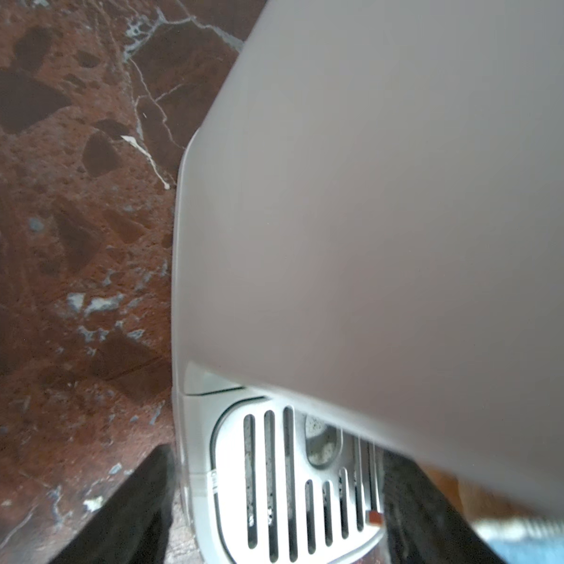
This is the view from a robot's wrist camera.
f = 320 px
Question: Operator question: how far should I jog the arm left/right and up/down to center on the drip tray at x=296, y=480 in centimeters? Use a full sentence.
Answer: You point straight at the drip tray after moving 0.9 centimeters to the right and 5.6 centimeters down.

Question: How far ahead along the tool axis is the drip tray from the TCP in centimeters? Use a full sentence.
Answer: The remaining forward travel before the fingers are even with the drip tray is 3.0 centimeters.

